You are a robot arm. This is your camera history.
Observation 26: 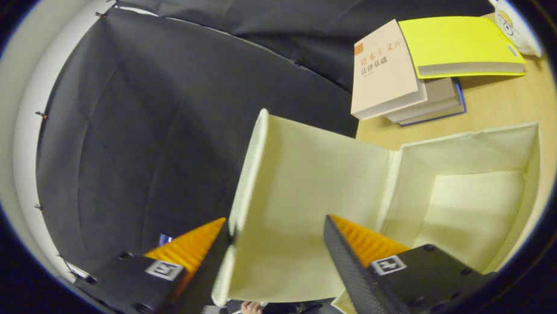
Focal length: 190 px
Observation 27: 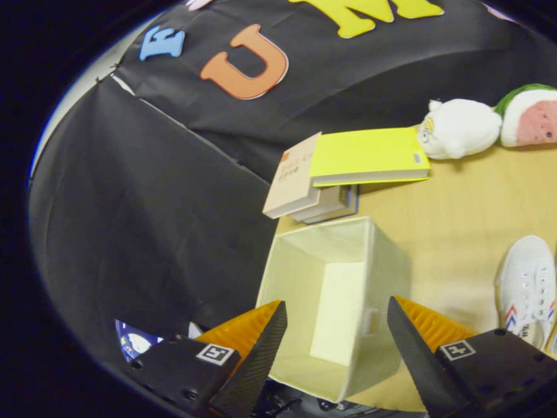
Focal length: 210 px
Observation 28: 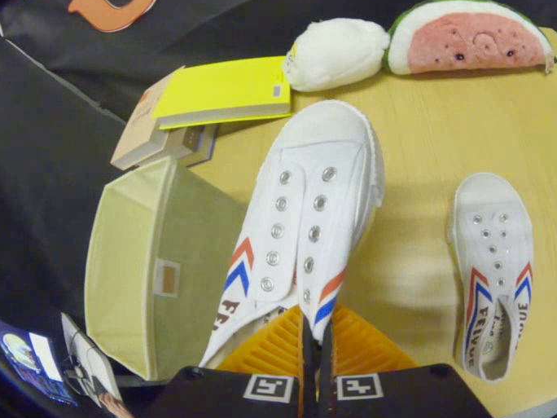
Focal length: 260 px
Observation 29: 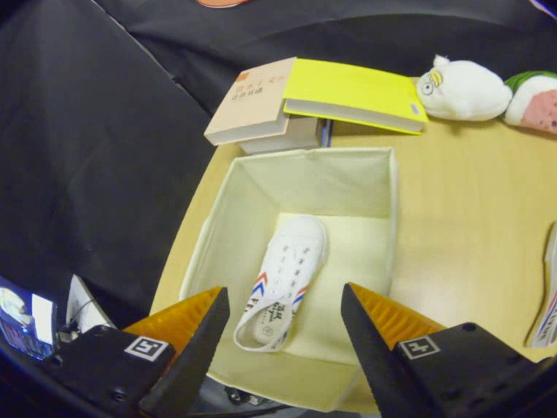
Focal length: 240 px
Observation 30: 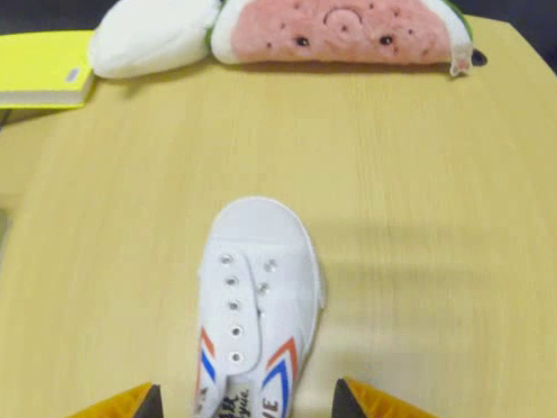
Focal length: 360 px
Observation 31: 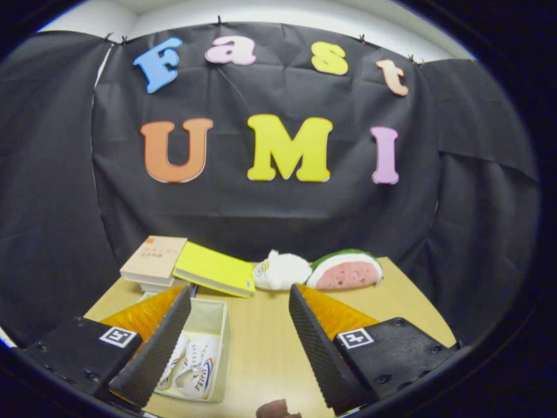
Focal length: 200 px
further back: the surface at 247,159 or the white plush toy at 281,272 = surface at 247,159
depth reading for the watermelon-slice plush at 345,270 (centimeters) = 62
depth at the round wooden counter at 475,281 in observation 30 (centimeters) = 26
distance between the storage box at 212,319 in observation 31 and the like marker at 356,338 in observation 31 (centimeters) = 41
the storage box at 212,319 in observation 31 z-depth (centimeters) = 37
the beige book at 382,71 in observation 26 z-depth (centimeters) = 32
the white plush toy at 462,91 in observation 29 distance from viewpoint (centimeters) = 26
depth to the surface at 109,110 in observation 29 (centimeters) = 54
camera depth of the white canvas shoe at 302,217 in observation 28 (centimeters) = 13
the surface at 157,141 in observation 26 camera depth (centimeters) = 61
